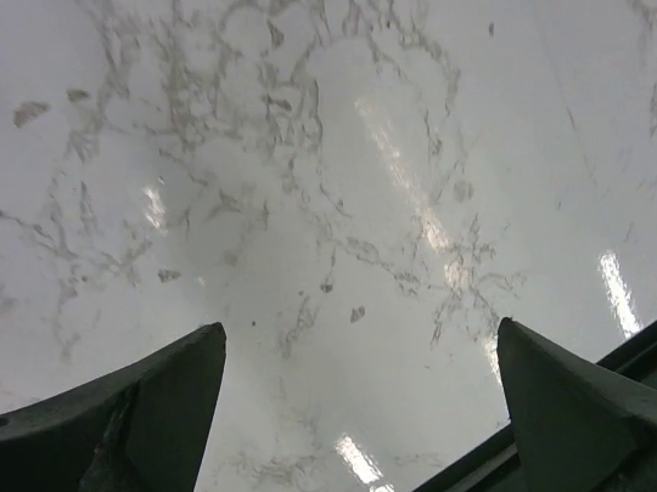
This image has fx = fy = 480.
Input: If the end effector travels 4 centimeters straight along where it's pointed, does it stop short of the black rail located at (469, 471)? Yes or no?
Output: no
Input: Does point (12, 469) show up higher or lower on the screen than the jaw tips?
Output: lower
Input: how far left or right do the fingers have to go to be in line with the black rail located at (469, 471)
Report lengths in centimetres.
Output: right: 7.7
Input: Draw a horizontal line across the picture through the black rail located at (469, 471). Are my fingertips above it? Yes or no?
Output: yes
